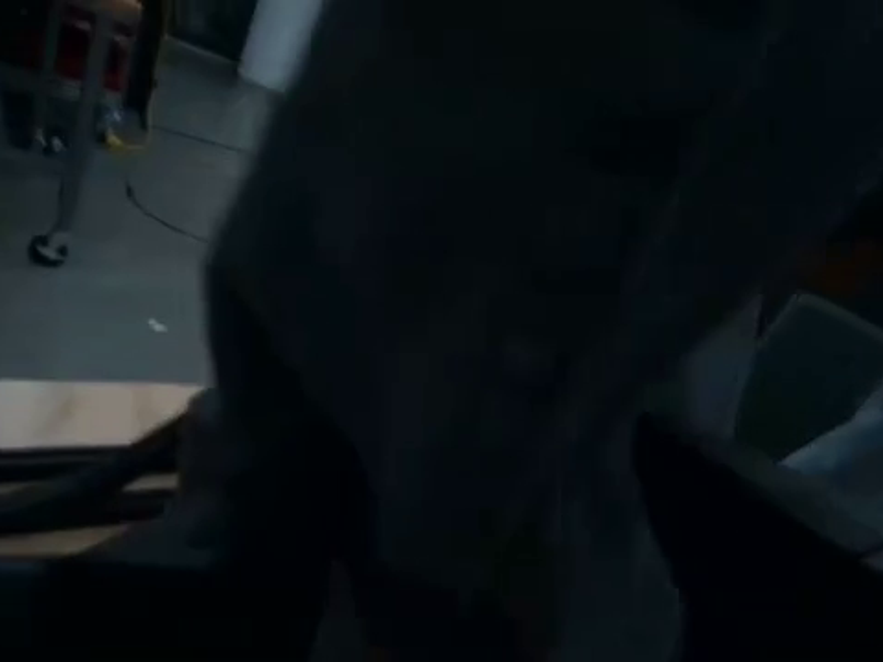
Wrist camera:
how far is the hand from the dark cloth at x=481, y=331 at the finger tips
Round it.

Estimated at 0.03 meters.

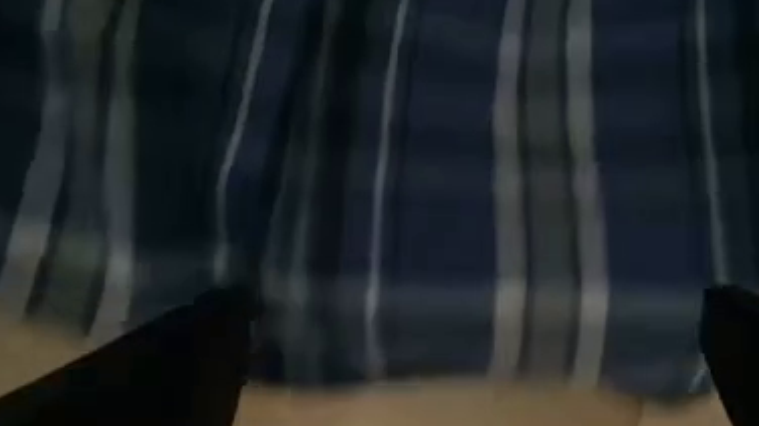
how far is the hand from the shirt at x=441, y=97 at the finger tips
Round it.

Estimated at 0.10 meters.

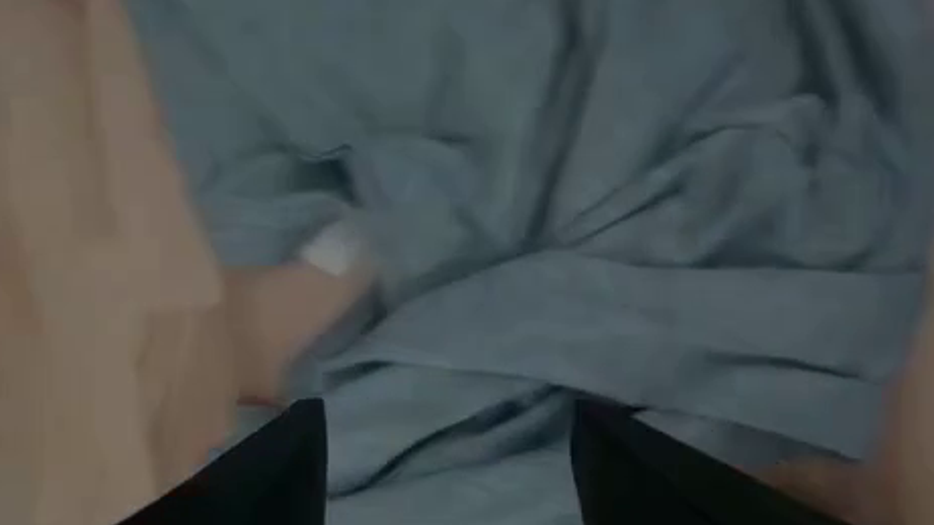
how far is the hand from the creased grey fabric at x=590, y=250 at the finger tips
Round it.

Estimated at 0.16 meters.

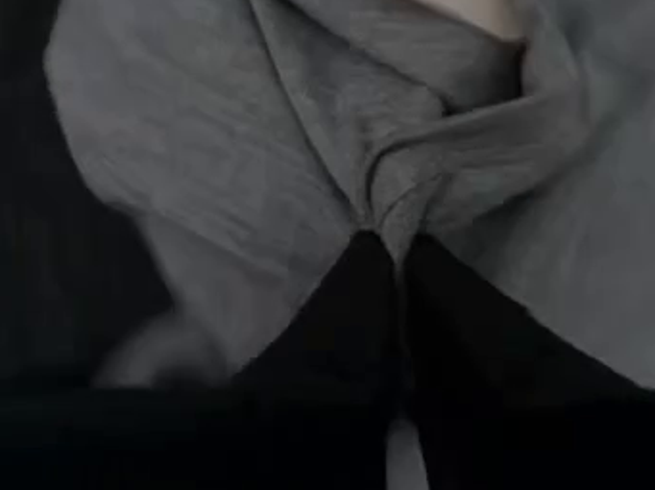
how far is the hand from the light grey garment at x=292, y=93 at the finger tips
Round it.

Estimated at 0.06 meters.

